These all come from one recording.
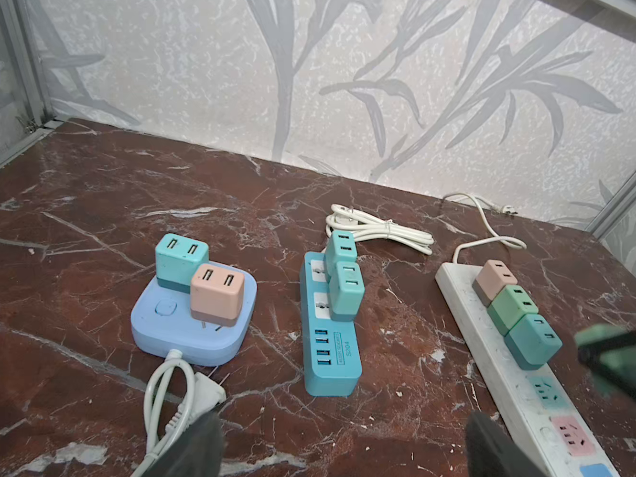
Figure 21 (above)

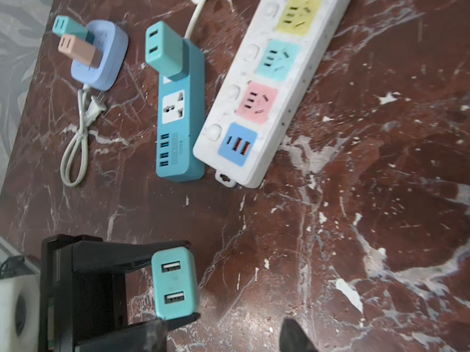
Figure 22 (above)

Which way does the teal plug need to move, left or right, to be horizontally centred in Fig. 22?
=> right
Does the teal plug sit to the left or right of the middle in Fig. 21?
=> left
